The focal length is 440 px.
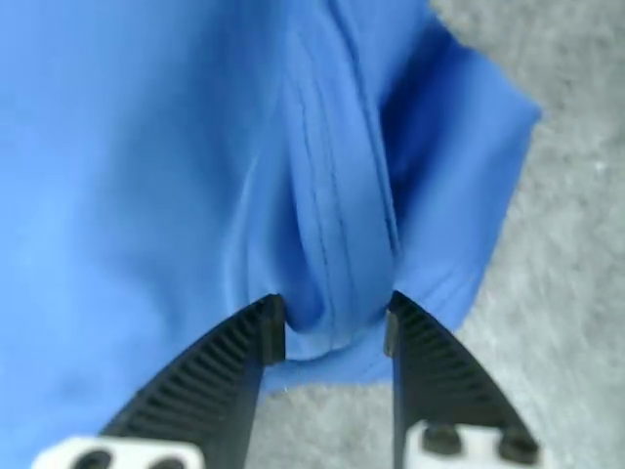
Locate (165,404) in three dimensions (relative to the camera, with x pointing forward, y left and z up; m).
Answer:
(0.088, 0.027, -0.034)

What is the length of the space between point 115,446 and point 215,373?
26 mm

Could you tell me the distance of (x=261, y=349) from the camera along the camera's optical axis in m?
0.119

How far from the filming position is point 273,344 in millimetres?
123

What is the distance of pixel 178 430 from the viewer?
0.083 metres

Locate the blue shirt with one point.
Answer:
[332,226]

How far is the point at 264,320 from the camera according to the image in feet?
0.389

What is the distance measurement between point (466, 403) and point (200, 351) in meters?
0.058

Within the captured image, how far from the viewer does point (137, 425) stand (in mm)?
83

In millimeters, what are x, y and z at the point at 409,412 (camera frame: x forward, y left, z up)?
(86, -20, -35)

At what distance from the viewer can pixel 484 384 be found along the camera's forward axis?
3.53 inches

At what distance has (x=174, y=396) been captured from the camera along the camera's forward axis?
3.57 inches

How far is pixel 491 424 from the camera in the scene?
0.262 ft

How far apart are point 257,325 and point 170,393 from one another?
30mm

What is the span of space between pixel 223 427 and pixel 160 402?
0.014 meters
